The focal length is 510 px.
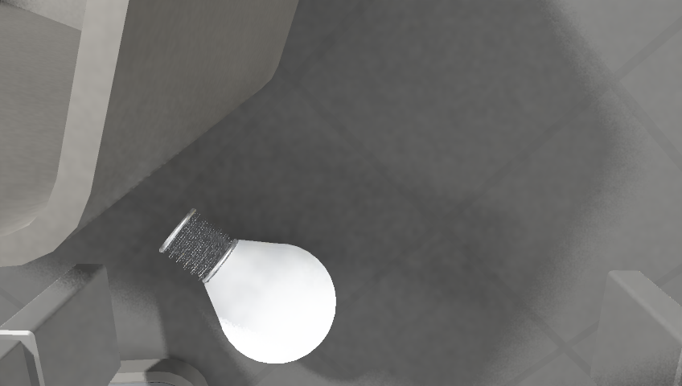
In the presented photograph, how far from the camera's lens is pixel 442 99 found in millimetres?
108

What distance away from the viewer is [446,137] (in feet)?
0.36

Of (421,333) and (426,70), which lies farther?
(421,333)

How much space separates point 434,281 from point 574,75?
0.06 m

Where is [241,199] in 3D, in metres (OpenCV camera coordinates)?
(-0.023, 0.002, 0.119)

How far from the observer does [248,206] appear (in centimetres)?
11.9

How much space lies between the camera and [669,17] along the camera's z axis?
99 mm

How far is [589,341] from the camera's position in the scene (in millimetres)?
127

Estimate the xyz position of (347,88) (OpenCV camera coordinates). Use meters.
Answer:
(0.001, -0.022, 0.108)

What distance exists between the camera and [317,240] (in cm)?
12.1

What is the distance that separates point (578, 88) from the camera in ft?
0.34

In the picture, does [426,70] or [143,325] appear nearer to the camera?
[426,70]

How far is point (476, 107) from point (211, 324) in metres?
0.09

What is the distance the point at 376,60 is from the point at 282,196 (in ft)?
0.12

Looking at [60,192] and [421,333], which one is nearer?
[60,192]

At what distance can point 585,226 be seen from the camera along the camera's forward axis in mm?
116

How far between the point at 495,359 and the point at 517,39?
0.260ft
